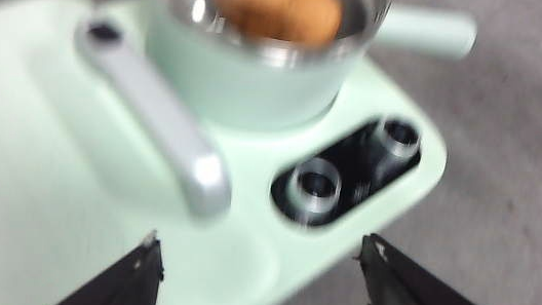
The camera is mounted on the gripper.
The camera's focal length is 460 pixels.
My fingers need to get to the potato near (276, 0). Left or right, up or down, forward or back, by how much each?
Answer: 0.8 cm to the right, then 5.0 cm up, then 19.4 cm forward.
